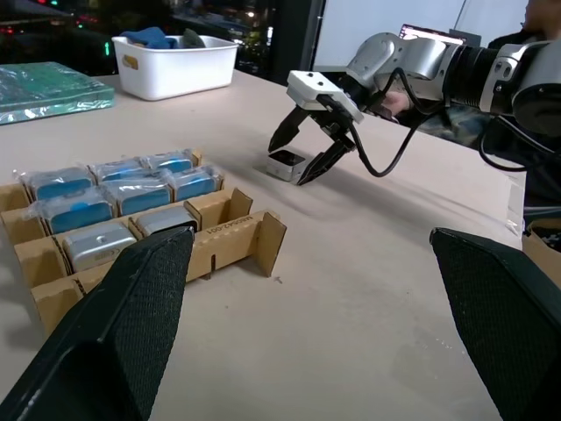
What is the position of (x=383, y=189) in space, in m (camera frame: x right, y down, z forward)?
(0.135, -0.031, 0.457)

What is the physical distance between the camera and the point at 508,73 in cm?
30.9

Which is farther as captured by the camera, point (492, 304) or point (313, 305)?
point (313, 305)

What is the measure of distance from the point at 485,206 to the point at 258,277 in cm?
35.7

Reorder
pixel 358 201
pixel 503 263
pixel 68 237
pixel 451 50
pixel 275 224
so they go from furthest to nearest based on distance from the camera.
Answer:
pixel 358 201 > pixel 451 50 > pixel 275 224 > pixel 68 237 > pixel 503 263

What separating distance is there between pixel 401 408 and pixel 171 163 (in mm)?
281

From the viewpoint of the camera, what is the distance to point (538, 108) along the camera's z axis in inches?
11.57

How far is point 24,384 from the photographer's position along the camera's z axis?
0.166ft

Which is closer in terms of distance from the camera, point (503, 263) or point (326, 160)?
point (503, 263)

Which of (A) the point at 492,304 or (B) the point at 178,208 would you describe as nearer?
(A) the point at 492,304

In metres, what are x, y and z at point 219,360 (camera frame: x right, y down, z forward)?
(-0.039, 0.092, 0.211)

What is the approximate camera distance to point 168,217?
260 mm

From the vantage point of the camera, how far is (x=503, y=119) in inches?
13.66

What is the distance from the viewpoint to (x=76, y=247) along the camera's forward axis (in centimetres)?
21.9

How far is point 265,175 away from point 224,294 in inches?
8.20

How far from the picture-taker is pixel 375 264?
32.0 centimetres

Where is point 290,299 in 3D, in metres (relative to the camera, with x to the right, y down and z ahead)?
(0.007, 0.067, 0.265)

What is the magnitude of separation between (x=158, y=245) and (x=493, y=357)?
0.078 m

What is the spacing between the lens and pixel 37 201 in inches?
9.91

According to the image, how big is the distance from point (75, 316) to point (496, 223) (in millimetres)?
482

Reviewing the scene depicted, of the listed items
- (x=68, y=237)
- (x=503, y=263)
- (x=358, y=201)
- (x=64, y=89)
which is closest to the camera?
(x=503, y=263)

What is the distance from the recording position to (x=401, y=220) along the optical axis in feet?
1.300

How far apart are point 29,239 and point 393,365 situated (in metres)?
0.276
